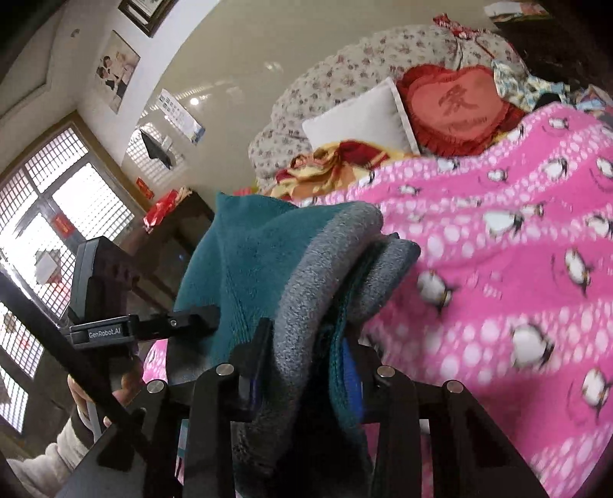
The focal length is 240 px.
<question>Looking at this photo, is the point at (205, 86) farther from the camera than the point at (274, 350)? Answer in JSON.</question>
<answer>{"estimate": true}</answer>
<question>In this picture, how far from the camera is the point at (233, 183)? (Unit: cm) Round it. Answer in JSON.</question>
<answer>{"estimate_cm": 167}</answer>
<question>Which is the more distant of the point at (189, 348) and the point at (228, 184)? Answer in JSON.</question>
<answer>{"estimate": "point at (228, 184)"}</answer>
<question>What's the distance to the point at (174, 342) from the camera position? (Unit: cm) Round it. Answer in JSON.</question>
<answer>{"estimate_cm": 17}</answer>
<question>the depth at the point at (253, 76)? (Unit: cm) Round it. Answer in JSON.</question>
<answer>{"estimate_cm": 98}</answer>
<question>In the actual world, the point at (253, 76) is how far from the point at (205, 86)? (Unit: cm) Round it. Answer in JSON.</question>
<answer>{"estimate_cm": 37}</answer>
